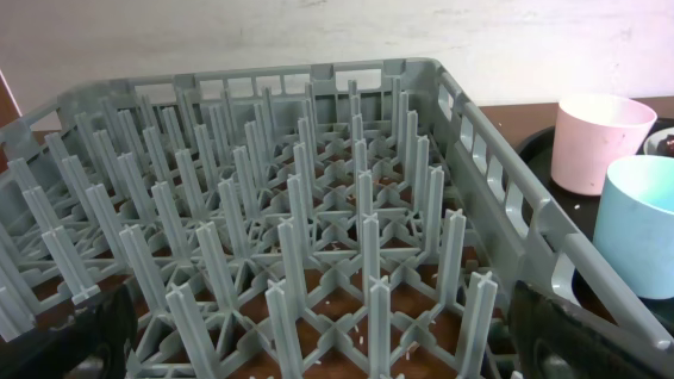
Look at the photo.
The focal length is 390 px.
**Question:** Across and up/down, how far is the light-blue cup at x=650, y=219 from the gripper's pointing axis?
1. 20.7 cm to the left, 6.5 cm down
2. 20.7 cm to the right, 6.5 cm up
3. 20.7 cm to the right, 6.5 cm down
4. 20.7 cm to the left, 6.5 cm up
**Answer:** 3

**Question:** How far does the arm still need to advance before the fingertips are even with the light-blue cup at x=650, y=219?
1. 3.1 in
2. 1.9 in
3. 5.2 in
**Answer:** 3

